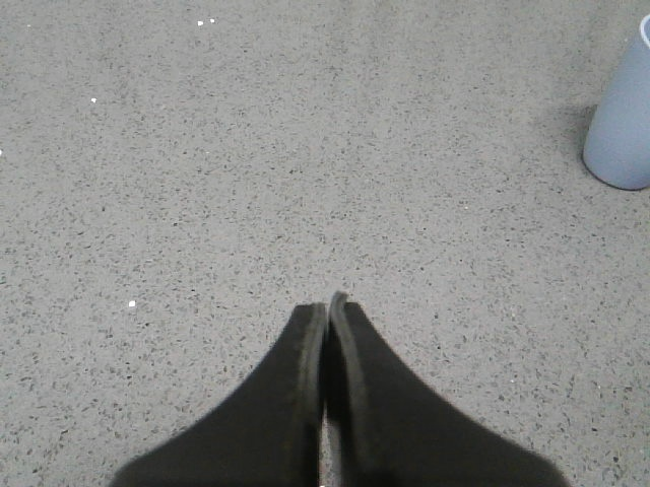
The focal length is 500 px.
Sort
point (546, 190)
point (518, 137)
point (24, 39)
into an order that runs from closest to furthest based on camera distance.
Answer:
point (546, 190) → point (518, 137) → point (24, 39)

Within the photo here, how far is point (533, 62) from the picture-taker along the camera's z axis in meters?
0.460

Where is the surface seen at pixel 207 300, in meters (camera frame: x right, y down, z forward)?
(-0.069, 0.047, 0.291)

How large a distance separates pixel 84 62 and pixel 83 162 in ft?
0.385

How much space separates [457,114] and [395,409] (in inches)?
14.49

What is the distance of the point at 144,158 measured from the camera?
356mm

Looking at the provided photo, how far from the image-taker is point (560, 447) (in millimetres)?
255

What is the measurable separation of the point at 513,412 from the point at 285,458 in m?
0.239

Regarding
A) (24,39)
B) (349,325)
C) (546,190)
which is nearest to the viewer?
(349,325)

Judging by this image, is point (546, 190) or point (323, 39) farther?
point (323, 39)

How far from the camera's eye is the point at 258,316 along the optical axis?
287 millimetres

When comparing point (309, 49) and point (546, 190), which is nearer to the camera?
point (546, 190)

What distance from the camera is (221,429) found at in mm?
68

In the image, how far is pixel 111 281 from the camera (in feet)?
0.967

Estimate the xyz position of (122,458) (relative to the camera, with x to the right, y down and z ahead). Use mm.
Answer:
(-96, 113, 238)

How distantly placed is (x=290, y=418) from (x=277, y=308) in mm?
222

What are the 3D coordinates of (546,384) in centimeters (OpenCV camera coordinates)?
(12.1, 8.9, 27.5)

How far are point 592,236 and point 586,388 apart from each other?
4.34 inches

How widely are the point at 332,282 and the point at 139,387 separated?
0.120 metres

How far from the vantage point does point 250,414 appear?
0.072 meters

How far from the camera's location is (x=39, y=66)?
410mm

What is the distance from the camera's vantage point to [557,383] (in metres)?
0.276
